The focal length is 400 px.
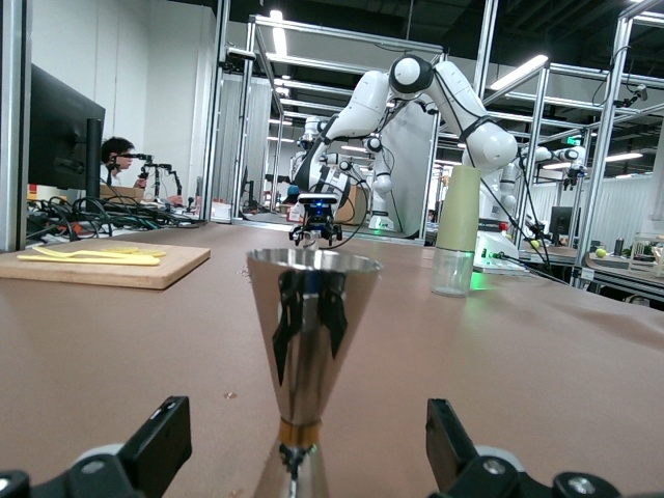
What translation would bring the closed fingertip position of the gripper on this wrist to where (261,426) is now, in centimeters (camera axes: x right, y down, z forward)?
(-3.3, 4.1, 7.3)

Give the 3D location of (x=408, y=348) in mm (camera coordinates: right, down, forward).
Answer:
(75, 97, 413)

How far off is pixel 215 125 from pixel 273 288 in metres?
1.829

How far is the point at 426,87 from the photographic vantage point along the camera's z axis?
1.159 meters

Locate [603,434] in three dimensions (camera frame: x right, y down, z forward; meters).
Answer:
(0.185, 0.125, 0.275)

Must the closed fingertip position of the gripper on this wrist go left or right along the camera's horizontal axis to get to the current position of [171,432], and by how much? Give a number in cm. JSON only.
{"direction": "left", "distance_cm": 4.5}

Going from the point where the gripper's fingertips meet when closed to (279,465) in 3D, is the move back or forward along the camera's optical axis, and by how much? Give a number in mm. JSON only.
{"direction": "forward", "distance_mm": 39}

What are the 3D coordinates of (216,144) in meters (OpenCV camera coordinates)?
(-0.533, -0.486, 1.792)

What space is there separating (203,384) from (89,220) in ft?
3.256

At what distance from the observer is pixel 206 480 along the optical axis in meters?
0.187

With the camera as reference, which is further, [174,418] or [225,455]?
[225,455]

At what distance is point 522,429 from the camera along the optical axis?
271 millimetres

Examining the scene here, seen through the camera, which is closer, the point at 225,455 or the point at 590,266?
the point at 225,455

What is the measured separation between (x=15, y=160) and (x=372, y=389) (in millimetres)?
656

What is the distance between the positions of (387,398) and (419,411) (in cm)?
2.5

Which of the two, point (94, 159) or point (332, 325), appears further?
point (94, 159)

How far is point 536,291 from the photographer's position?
89.8cm

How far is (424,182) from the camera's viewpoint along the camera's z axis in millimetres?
2576

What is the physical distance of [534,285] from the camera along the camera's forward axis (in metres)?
0.995

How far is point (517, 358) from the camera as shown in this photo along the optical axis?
0.418 meters

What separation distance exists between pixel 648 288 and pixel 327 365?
6.026 ft

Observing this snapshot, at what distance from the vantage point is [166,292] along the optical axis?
522 millimetres

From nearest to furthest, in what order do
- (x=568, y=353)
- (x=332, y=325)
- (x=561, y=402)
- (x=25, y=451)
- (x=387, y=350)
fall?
(x=332, y=325)
(x=25, y=451)
(x=561, y=402)
(x=387, y=350)
(x=568, y=353)

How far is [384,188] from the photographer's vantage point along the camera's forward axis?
10.089 feet

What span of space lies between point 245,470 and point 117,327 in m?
0.243

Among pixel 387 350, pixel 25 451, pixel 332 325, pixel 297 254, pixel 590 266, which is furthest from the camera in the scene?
pixel 590 266

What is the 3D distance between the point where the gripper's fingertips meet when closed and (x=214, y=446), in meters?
0.084
